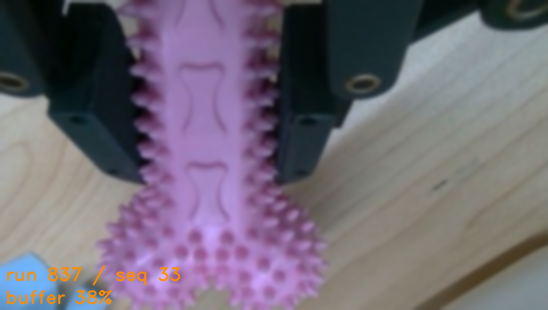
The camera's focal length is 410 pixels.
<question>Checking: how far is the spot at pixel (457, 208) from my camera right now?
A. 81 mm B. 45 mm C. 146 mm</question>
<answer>C</answer>
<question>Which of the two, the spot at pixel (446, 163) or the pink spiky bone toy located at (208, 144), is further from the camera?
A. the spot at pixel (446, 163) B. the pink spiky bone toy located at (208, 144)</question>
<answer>A</answer>
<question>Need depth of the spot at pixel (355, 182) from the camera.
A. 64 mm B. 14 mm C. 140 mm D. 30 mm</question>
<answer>C</answer>
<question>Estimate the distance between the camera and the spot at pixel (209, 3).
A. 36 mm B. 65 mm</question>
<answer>B</answer>
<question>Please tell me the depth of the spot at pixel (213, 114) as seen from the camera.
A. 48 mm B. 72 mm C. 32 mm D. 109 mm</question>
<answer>B</answer>
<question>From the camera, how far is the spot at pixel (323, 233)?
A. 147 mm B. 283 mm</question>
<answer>A</answer>
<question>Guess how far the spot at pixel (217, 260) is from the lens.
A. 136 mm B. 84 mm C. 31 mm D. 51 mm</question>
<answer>B</answer>
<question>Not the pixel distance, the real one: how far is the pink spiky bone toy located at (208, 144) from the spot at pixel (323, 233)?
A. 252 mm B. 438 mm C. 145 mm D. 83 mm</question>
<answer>D</answer>
